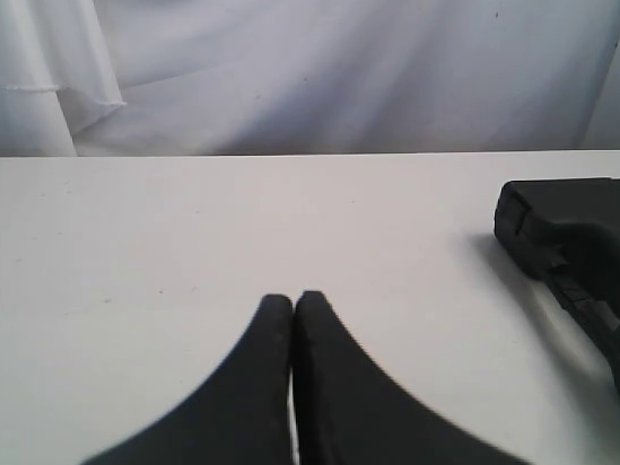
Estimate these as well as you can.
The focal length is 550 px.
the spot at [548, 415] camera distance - 14.0 in
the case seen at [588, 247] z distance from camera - 16.9 in
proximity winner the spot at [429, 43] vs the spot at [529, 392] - The spot at [529, 392]
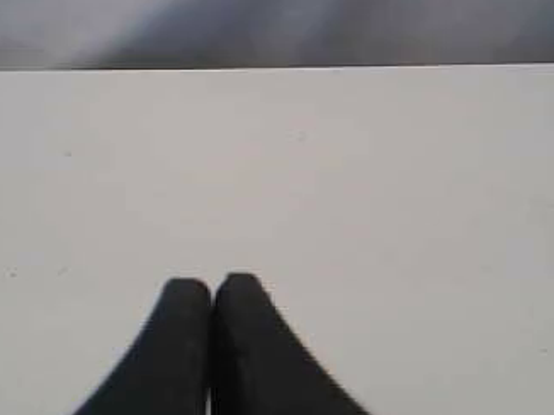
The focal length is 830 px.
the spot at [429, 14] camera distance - 34.7 in
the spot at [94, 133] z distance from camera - 23.3 in
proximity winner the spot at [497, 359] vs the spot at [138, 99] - The spot at [497, 359]
